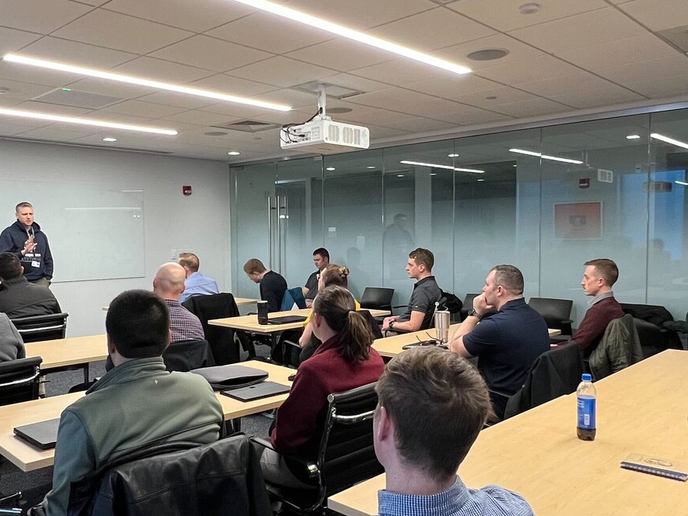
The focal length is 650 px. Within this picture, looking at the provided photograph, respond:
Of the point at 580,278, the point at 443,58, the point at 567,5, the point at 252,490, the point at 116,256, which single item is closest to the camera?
the point at 252,490

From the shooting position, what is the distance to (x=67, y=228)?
893cm

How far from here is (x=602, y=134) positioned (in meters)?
7.31

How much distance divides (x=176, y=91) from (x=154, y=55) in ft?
3.71

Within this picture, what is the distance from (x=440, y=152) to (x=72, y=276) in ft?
17.5

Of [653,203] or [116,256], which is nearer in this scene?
[653,203]

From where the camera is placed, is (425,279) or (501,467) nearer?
(501,467)

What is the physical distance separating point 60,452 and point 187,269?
4365 millimetres

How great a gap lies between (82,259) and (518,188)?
5952 mm

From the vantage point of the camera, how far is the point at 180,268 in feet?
13.0

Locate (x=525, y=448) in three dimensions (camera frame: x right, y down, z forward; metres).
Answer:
(0.62, 0.66, 2.27)

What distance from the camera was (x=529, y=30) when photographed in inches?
167

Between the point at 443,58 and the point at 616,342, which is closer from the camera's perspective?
the point at 616,342

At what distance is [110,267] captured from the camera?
9.39m

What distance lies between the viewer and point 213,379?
313 centimetres

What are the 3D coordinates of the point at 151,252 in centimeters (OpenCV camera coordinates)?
(-296, -7, 993)

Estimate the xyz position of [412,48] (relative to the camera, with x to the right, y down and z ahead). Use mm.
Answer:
(470, -1464, 4654)

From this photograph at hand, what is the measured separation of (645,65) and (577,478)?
4.23 m

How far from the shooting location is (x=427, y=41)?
4.48 metres

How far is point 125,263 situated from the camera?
31.4 feet

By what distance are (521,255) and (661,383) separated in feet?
15.3

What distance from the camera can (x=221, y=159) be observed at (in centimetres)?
1069

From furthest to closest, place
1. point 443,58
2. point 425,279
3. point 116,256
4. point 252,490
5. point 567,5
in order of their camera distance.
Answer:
point 116,256 > point 425,279 > point 443,58 > point 567,5 > point 252,490
